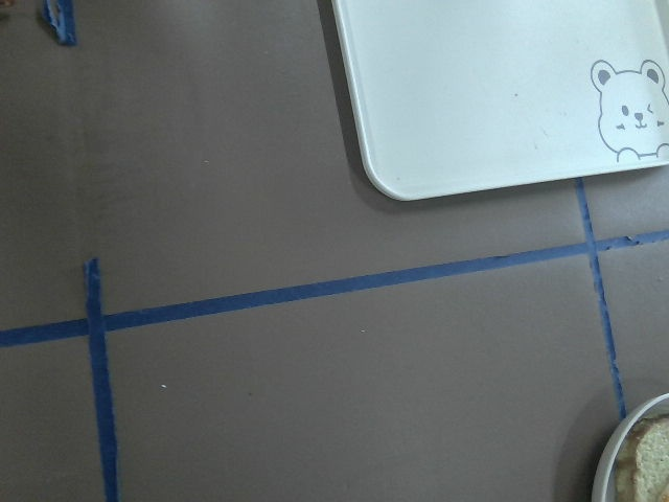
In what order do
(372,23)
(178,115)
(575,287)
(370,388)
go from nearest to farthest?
1. (178,115)
2. (370,388)
3. (372,23)
4. (575,287)

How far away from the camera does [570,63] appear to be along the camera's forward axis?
0.45 metres

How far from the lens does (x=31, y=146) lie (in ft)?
0.94

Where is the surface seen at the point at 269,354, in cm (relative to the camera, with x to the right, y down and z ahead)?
(-4.4, 6.6, 32.2)

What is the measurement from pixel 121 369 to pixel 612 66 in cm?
49.9

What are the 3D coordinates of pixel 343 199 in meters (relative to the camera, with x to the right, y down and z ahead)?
(0.006, -0.040, 0.353)

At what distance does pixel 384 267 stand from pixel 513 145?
163 mm

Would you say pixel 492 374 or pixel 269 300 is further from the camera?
pixel 492 374

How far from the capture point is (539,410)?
0.39 metres

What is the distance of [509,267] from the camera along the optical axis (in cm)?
39.8

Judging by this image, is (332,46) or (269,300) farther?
(332,46)

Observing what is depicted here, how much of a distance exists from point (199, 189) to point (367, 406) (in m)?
0.19

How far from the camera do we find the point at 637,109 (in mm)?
472

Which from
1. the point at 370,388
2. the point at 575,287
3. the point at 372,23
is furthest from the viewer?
the point at 575,287

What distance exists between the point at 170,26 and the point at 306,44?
0.312 ft

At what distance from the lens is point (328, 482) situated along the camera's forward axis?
325 mm

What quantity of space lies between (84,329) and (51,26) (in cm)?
18.8

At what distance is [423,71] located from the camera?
39.0 centimetres

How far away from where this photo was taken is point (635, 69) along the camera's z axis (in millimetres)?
479

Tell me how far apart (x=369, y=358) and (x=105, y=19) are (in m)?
0.28

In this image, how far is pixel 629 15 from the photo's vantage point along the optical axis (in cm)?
48.6

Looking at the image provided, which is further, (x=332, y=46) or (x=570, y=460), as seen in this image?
(x=570, y=460)

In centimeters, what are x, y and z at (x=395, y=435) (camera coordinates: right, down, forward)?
(4.3, 12.9, 34.6)
